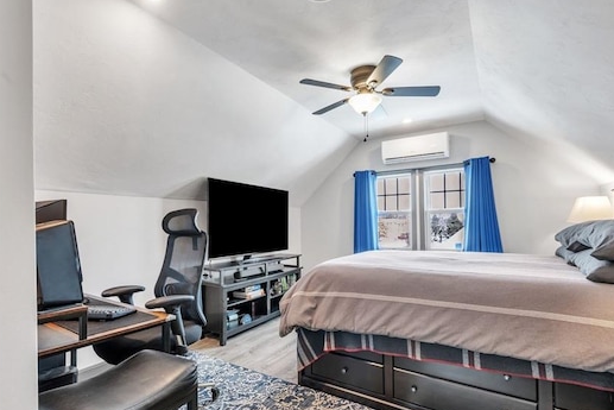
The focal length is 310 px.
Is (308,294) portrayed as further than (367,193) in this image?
No

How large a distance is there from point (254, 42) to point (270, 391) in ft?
8.25

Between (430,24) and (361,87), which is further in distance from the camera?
(361,87)

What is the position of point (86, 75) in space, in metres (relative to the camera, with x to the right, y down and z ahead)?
(-1.39, -0.81, 2.03)

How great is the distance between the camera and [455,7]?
2008 millimetres

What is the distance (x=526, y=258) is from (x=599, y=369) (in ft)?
4.69

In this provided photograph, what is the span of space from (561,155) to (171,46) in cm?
401

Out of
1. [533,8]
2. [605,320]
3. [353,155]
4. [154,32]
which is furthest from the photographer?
[353,155]

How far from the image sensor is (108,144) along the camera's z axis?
247cm

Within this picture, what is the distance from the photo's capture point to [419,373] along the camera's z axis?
187 cm

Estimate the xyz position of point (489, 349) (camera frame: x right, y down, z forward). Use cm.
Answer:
(96, 76, 159)

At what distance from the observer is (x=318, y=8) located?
198 cm

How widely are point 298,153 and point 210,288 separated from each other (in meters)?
2.00

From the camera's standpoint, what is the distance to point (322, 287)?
2.15m

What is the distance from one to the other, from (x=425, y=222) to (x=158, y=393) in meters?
4.19

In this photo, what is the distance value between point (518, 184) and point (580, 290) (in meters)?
2.87

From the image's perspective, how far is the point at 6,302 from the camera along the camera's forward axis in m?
0.72

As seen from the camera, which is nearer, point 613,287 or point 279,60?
point 613,287

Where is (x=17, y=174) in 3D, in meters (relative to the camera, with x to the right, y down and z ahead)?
(-0.70, -0.07, 0.76)

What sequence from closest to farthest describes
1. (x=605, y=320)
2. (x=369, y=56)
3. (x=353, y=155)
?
1. (x=605, y=320)
2. (x=369, y=56)
3. (x=353, y=155)

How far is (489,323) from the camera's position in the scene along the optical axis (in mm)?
1617

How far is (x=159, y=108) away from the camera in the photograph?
2501 mm

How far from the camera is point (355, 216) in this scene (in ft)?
15.9
